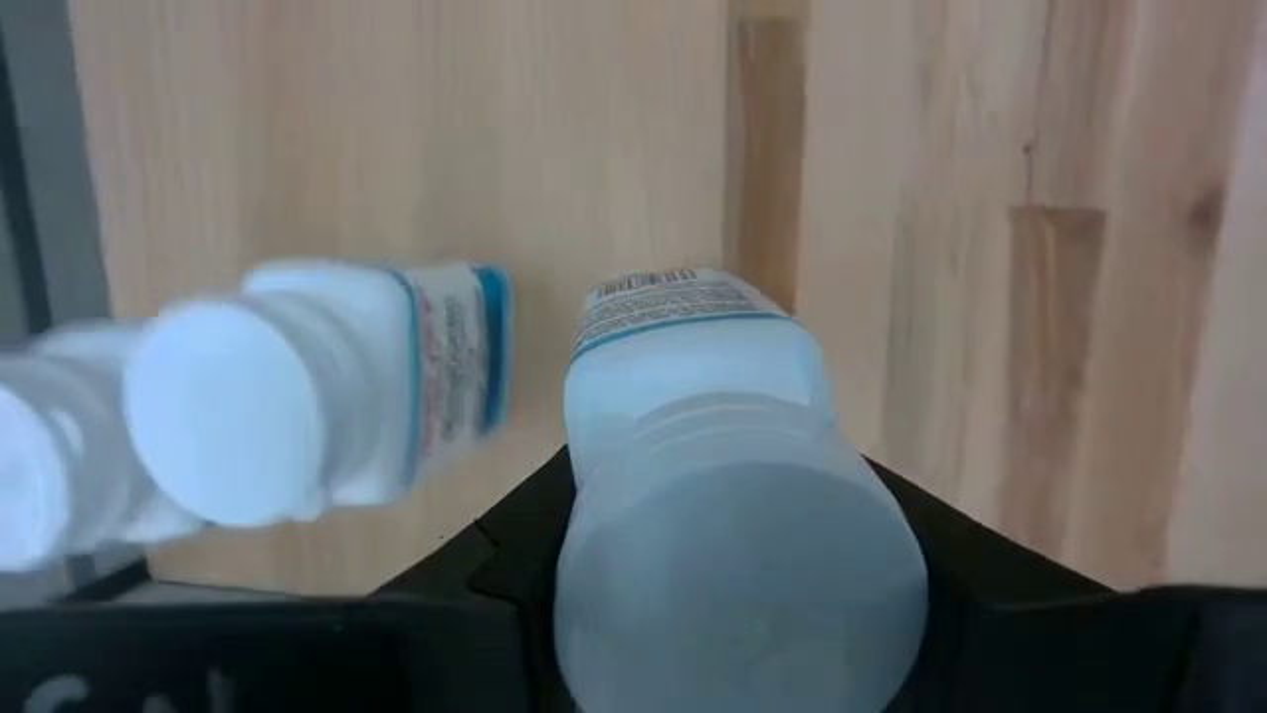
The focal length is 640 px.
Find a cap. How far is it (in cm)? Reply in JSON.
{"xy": [222, 379], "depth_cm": 10.7}
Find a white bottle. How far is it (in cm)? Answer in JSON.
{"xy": [741, 603], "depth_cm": 6.5}
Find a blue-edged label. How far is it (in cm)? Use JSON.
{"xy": [648, 300], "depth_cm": 11.0}
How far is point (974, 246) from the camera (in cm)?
29.2
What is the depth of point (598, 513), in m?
0.070
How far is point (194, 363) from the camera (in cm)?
10.7
